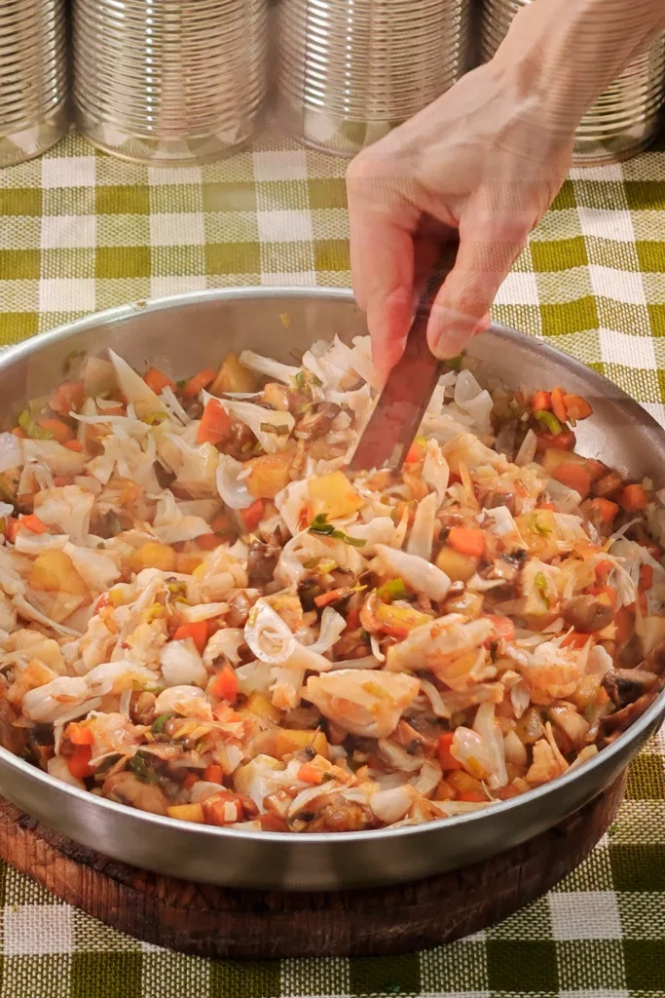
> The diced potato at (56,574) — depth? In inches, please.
About 28in
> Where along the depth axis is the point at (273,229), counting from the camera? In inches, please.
About 29in
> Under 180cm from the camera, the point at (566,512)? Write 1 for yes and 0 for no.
1
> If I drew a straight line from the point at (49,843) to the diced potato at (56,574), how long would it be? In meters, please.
About 0.10m
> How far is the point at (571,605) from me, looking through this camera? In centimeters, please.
About 70cm
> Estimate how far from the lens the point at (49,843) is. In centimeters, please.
About 68cm
